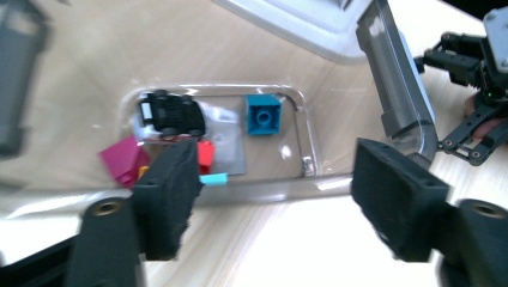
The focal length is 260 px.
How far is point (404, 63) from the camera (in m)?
0.168
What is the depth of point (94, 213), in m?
0.066
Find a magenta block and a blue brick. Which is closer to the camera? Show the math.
Magenta block: pixel (124, 157), depth ≈ 21.5 cm
Blue brick: pixel (264, 104), depth ≈ 24.8 cm
Compare the depths: 21.5 < 24.8
Answer: magenta block
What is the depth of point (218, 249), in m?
0.230
